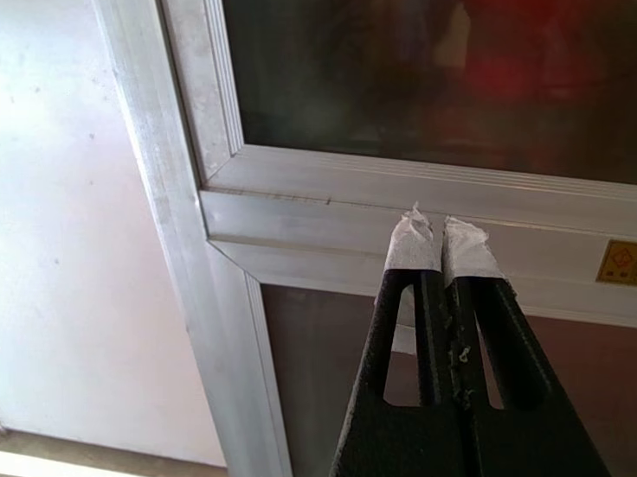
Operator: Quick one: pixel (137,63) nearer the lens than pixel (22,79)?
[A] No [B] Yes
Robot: [B]
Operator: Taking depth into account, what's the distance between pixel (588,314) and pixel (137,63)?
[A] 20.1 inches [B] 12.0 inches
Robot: [B]
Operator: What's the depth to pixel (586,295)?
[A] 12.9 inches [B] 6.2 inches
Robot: [A]
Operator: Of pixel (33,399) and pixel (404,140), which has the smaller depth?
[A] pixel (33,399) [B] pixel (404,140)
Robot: [B]
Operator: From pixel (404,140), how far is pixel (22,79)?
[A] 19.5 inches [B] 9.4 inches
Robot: [A]
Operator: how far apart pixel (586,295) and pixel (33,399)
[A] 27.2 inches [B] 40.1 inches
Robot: [B]
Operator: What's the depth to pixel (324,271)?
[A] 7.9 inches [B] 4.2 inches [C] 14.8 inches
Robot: [C]
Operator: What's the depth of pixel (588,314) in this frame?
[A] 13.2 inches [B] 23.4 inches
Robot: [A]
